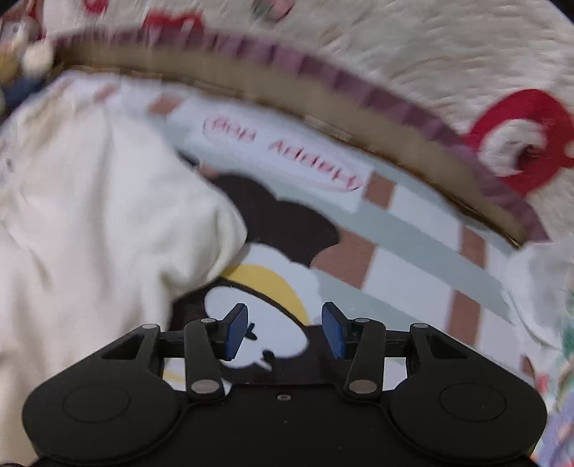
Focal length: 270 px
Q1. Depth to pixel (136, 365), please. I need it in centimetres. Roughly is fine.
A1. 6

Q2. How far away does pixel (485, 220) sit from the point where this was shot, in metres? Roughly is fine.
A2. 0.29

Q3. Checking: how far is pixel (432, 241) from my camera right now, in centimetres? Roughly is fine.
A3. 30

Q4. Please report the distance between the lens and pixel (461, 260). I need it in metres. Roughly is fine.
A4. 0.28

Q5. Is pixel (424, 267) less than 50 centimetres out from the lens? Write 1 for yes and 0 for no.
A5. 1

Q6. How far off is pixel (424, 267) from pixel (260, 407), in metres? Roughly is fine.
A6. 0.30

